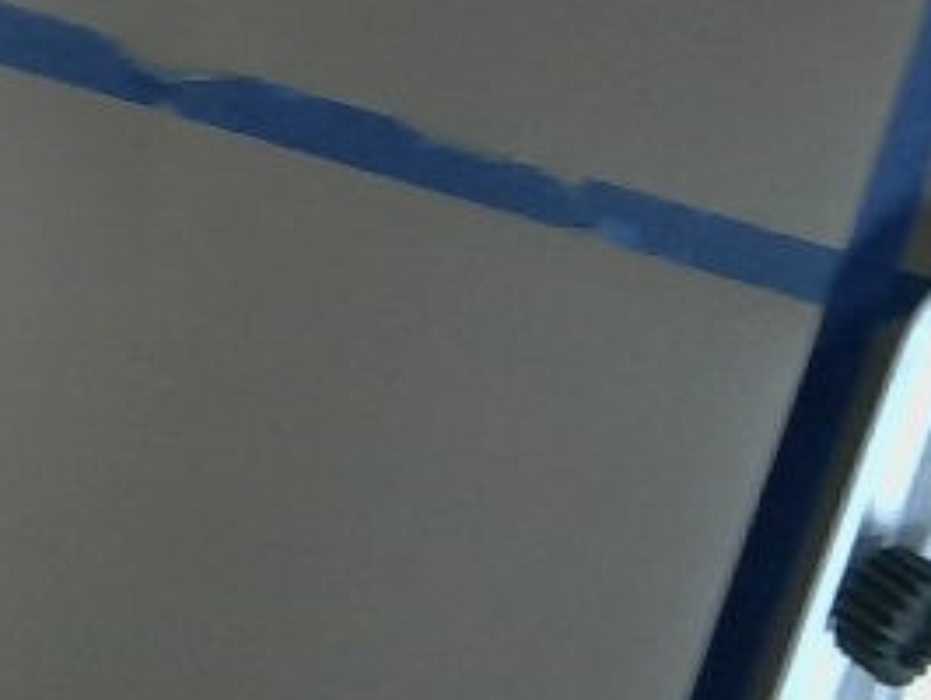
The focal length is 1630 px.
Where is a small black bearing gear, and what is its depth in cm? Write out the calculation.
Position in the image: (894, 614)
Endpoints: (867, 670), (923, 557)
Apparent size = sqrt((923 - 867)**2 + (670 - 557)**2) = 126 px
Physical size ~ 2.1 cm
Distance from the camera = focal length * physical size / apparent size = 1630 * 2.1 / 126 = 27.2 cm
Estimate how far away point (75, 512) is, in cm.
28.5
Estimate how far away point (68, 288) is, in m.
0.279
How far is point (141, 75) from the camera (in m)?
0.273
